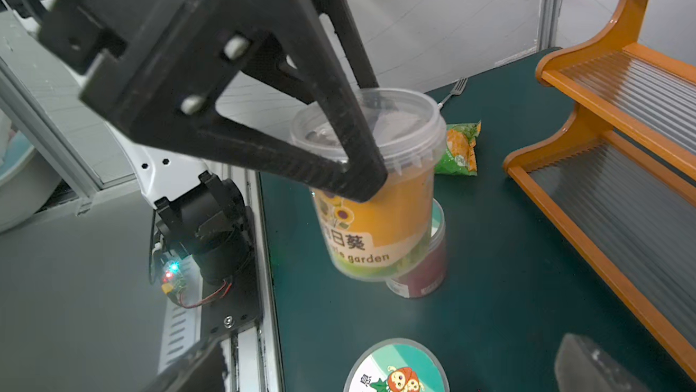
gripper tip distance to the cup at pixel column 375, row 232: 0.063 m.
